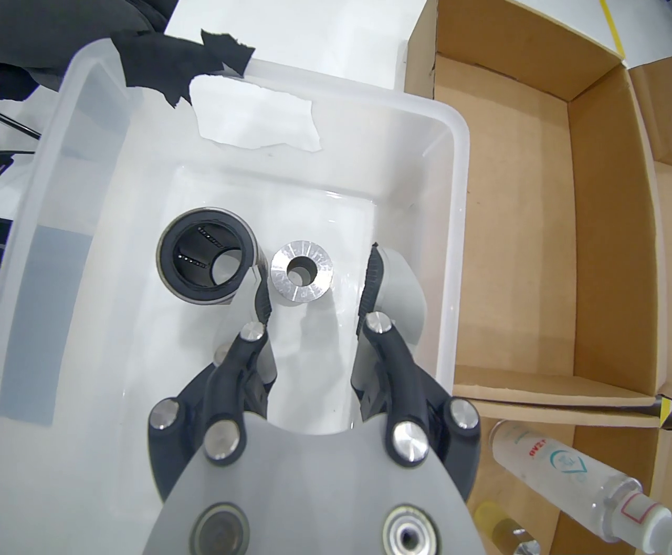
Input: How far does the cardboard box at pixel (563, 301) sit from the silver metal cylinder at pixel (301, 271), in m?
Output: 0.260 m
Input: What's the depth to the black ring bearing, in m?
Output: 0.141 m
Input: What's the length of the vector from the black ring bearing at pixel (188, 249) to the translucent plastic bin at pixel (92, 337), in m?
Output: 0.118 m
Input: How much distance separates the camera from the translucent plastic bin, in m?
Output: 0.175 m
